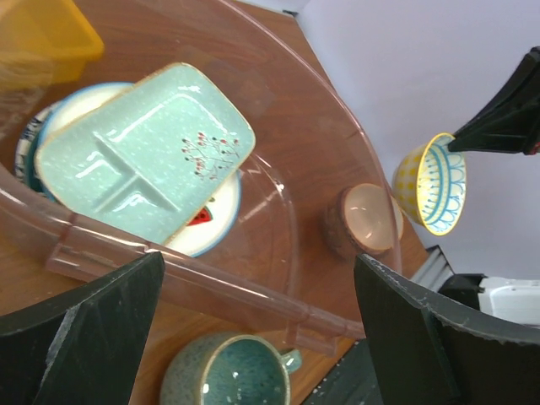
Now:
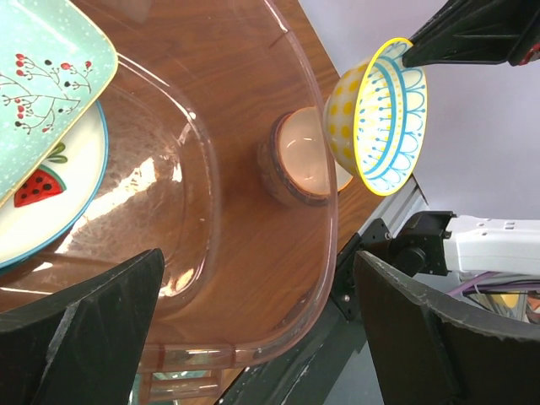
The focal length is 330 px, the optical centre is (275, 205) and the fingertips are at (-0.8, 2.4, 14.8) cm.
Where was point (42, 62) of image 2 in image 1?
[211, 138]
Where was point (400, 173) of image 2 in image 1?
[446, 223]
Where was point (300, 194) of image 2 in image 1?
[360, 247]
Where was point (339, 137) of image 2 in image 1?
[406, 190]
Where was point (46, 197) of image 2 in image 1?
[202, 222]
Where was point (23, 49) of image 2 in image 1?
[202, 130]
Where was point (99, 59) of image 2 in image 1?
[243, 138]
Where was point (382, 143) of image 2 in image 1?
[433, 203]
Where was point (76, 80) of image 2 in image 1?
[228, 150]
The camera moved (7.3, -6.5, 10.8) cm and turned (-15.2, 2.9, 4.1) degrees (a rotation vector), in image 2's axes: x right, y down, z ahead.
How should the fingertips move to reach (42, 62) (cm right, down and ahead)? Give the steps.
Same point in image 1: (211, 138)
Lens distortion: small
Corrected for the turn = (211, 138) rotated by (15.2, -2.9, -4.1) degrees = (178, 44)
Shift in x = 178 − 42 = 136 px
Pixels from centre = 178 − 275 = -97 px
Depth = (focal length × move right − pixels from centre × move ahead) ÷ shift = (330 × 7.3 − (-97) × 10.8) ÷ 136 = (2409 − (-1047.6)) ÷ 136 = 3456.6 ÷ 136 = 25.4 cm
Right of the camera ≈ -18.2 cm
Down from the camera ≈ -11.2 cm
From the fingertips = (right, down, depth) − fingertips = (-18.2, -11.2, 25.4) − (-0.8, 2.4, 14.8) = (-17.4, -13.6, 10.6) cm
Would the fingertips close on that exact spot? no
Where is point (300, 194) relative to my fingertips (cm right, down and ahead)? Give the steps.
Same point in image 1: (360, 247)
Lens distortion: small
Corrected for the turn = (360, 247) rotated by (15.2, -2.9, -4.1) degrees = (342, 153)
Shift in x = 342 − 300 = 42 px
Pixels from centre = 342 − 275 = 67 px
Depth = (focal length × move right − pixels from centre × move ahead) ÷ shift = (330 × 7.3 − 67 × 10.8) ÷ 42 = (2409 − 723.6) ÷ 42 = 1685.4 ÷ 42 = 40.1 cm
Right of the camera = (x − centre x) × depth ÷ focal length = (300 − 275) × 40.1 ÷ 330 = 3.0 cm
Down from the camera = (y − centre y) × depth ÷ focal length = (194 − 205) × 40.1 ÷ 330 = -1.3 cm
From the fingertips = (right, down, depth) − fingertips = (3.0, -1.3, 40.1) − (-0.8, 2.4, 14.8) = (3.8, -3.7, 25.3) cm
Would the fingertips close on that exact spot? no
